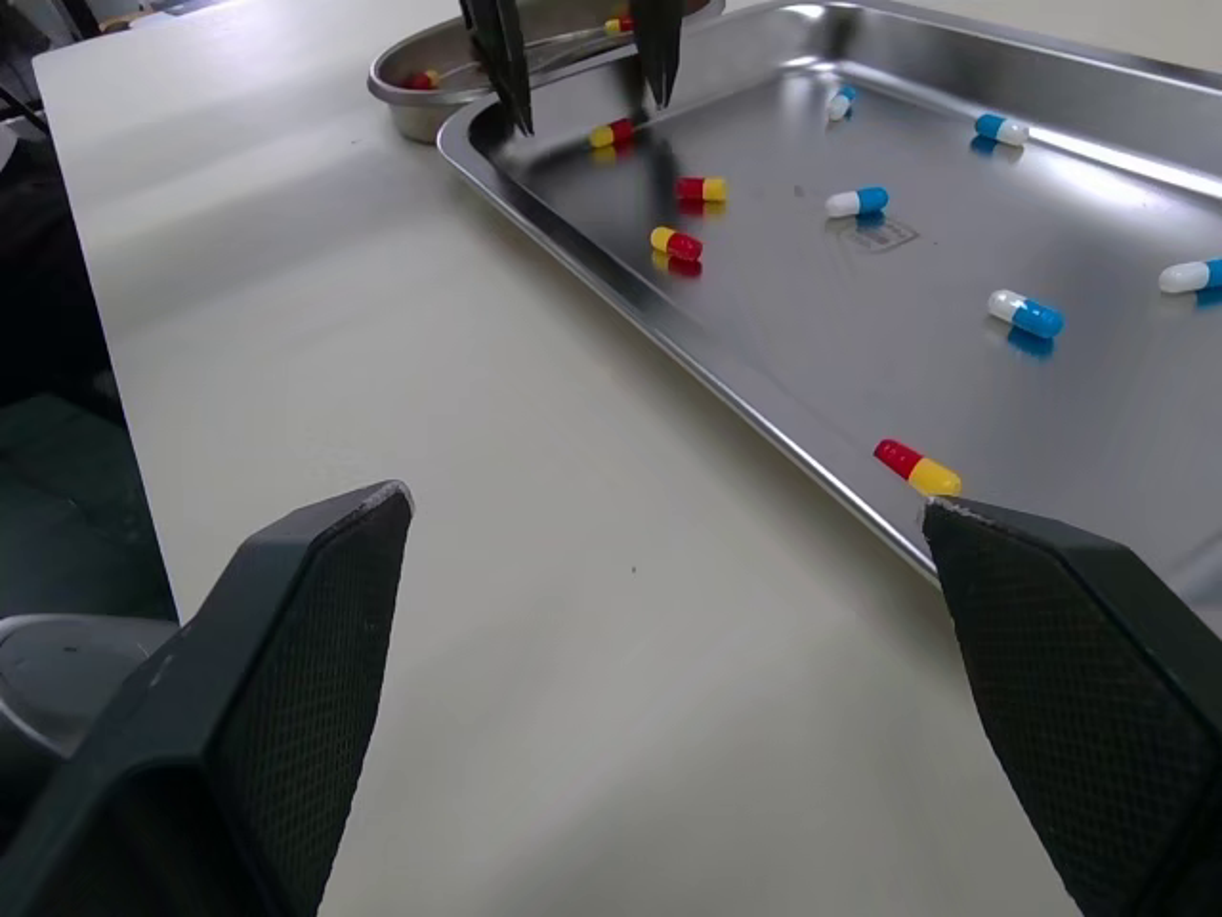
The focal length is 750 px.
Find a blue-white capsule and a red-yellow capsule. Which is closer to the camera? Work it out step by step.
Blue-white capsule: pixel (999, 128), depth ~ 26.7 cm
Red-yellow capsule: pixel (669, 239), depth ~ 24.0 cm
Depths: 24.0 < 26.7
Closer to the camera: red-yellow capsule
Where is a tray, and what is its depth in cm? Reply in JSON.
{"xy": [846, 333], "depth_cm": 20.6}
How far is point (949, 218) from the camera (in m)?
0.240
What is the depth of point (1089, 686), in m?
0.068
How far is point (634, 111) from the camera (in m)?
0.316
